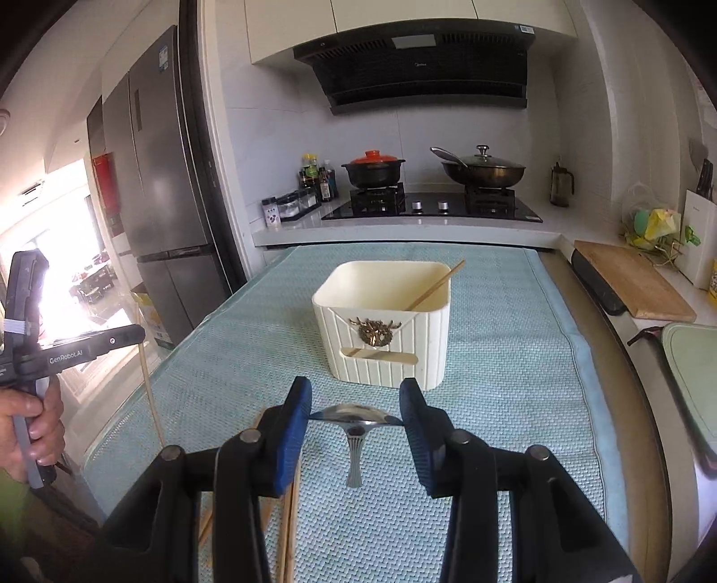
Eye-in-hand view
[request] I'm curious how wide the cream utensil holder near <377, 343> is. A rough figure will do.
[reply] 150 mm
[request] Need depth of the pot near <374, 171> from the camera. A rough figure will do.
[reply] 917 mm
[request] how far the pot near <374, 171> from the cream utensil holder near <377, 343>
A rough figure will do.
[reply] 818 mm
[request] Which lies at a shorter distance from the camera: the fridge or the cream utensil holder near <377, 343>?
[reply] the cream utensil holder
